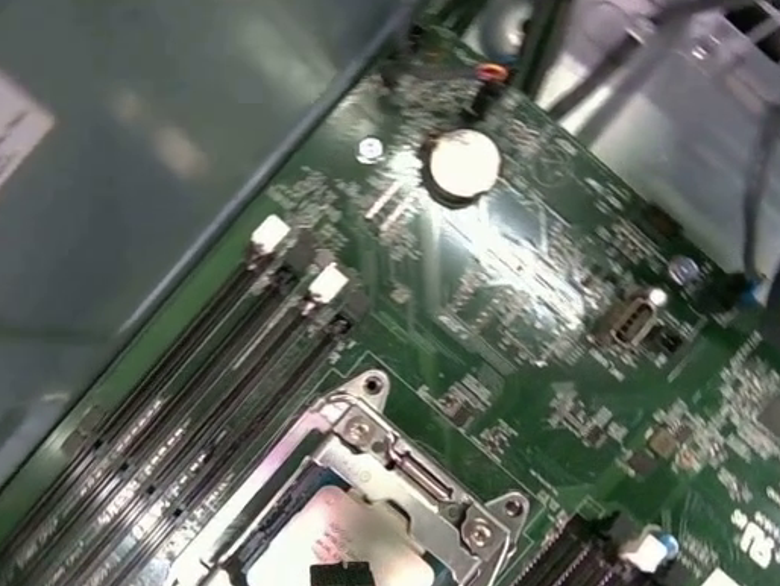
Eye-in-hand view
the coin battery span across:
0.023 metres
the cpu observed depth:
0.171 metres
